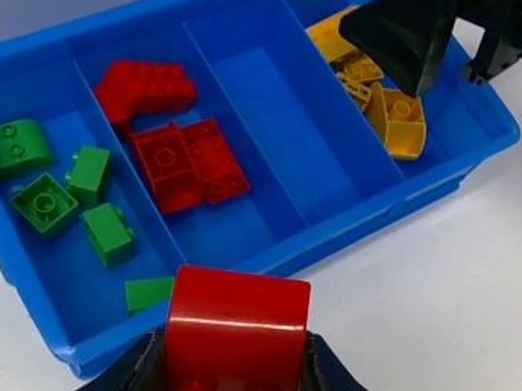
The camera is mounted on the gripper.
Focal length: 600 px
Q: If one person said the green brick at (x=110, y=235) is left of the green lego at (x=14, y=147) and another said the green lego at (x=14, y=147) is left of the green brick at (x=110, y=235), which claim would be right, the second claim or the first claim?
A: the second claim
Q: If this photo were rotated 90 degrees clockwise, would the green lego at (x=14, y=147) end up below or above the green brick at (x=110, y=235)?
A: above
